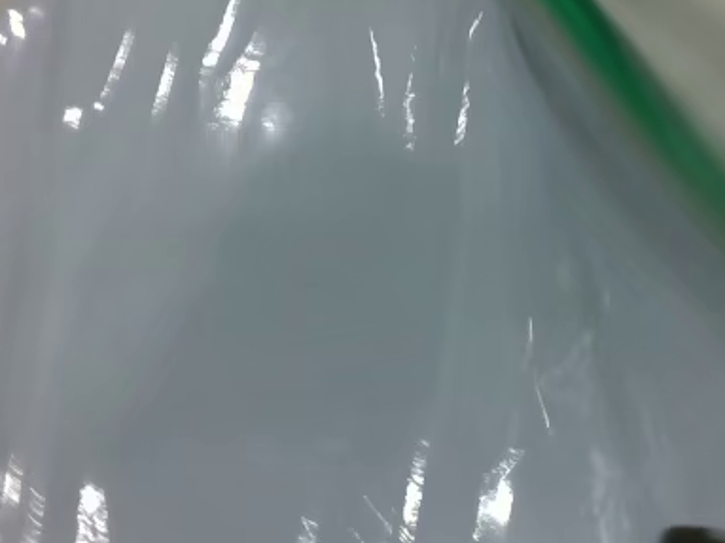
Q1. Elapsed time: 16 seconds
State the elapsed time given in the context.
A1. 16 seconds

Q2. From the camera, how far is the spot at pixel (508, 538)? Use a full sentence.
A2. The distance between the camera and the spot at pixel (508, 538) comes out to 10.2 inches.

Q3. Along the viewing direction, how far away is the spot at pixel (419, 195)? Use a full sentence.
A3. The camera sees the spot at pixel (419, 195) at a depth of 11.0 inches.

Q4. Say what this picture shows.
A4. A blurry close-up of a shiny grey, plastic-like surface with bright reflections and a green strip crossing the upper right corner.

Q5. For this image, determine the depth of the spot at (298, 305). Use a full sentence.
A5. The range from the camera to the spot at (298, 305) is 11.2 inches.

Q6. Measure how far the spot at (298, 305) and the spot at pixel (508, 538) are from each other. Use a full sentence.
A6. Measured point to point, the spot at (298, 305) and the spot at pixel (508, 538) are 3.0 inches apart.

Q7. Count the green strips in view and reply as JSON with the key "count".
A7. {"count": 1}

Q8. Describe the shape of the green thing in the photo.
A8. It is a long, slightly curved strip.

